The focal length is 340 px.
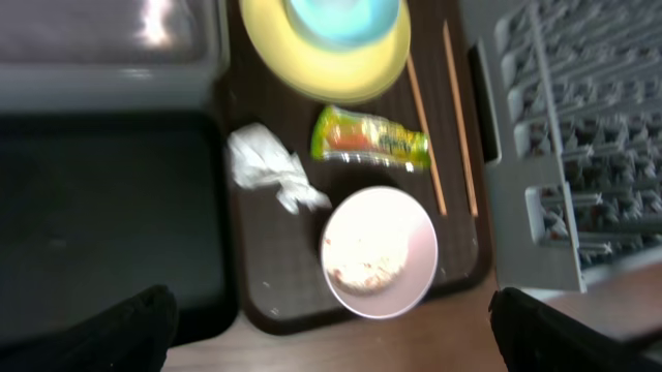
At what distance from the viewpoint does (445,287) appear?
380 millimetres

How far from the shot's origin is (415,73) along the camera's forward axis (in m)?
0.39

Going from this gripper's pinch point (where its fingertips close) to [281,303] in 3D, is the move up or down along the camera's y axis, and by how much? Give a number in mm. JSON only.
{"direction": "down", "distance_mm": 77}

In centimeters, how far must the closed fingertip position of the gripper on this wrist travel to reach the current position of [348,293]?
24.2

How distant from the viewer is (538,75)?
34.1 cm

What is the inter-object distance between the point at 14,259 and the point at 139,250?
0.08 metres

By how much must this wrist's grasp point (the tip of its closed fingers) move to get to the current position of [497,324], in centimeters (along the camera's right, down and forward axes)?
(4.8, 0.6, 0.1)

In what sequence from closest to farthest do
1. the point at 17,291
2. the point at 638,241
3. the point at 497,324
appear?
the point at 497,324
the point at 17,291
the point at 638,241

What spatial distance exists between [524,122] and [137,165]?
1.272 feet

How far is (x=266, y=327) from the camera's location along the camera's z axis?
313mm

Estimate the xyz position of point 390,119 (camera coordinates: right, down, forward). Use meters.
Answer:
(0.064, -0.076, 0.377)

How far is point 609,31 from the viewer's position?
0.48 m

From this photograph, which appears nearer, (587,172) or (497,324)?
(497,324)

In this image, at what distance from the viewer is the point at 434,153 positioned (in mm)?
394

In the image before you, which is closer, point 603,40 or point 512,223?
point 512,223

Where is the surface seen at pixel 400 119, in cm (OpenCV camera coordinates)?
(7.7, -7.7, 38.2)

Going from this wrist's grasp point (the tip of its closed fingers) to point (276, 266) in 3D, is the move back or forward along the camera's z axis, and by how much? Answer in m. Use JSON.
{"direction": "forward", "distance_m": 0.226}

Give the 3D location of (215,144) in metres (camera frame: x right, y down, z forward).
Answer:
(-0.108, -0.040, 0.309)

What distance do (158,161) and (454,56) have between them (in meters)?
0.35

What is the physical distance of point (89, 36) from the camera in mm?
284

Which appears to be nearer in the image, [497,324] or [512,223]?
[497,324]

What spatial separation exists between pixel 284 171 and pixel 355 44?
14.0 centimetres

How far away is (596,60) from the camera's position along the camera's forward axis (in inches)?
18.66

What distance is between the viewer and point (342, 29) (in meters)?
0.33

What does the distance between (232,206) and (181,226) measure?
0.05 meters

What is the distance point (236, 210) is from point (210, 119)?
88mm

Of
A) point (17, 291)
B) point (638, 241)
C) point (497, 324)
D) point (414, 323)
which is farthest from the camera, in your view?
point (638, 241)
